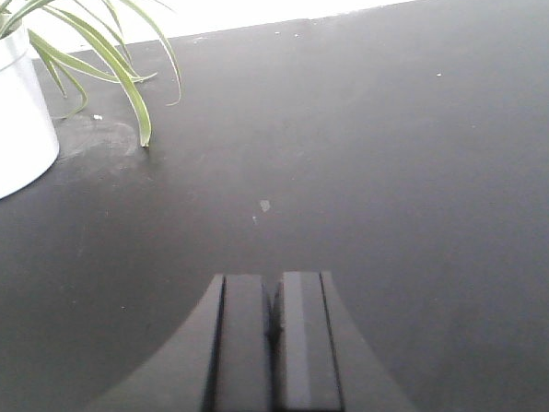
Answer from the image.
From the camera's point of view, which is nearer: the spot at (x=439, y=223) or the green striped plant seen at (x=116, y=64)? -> The spot at (x=439, y=223) is in front.
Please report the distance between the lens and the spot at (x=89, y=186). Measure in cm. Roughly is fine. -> That's 42 centimetres.
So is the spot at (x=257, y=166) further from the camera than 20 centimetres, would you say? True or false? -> True.
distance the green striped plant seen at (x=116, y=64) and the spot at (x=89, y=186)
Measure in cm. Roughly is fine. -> Approximately 15 centimetres.
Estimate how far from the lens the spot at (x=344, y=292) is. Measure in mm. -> About 285 millimetres.
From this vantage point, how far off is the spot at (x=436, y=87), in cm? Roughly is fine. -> It's 48 centimetres away.
